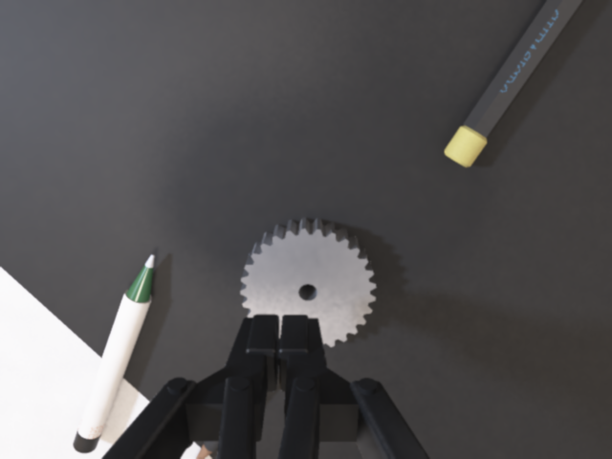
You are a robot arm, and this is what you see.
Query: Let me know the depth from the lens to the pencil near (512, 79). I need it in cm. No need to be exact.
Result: 15 centimeters
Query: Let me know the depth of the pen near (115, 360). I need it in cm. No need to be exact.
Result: 20 centimeters
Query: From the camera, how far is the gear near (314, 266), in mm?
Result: 176 millimeters
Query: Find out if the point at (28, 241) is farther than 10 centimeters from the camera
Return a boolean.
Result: true
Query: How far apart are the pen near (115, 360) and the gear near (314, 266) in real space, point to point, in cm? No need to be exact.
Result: 9 centimeters
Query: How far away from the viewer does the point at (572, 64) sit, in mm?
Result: 162 millimeters
